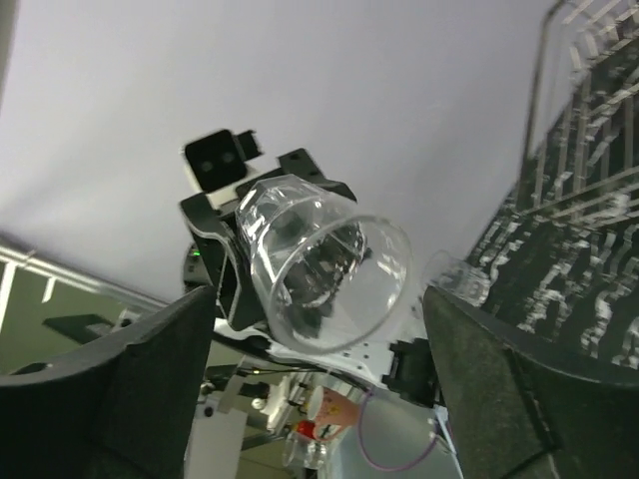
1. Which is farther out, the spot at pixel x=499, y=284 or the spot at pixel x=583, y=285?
the spot at pixel x=499, y=284
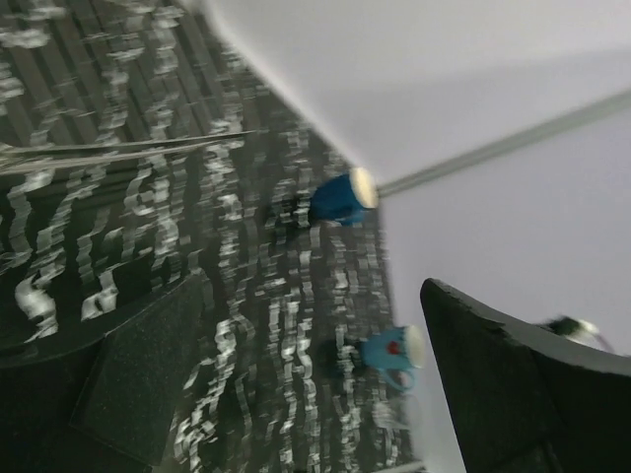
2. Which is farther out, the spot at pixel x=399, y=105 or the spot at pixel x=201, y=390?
the spot at pixel x=399, y=105
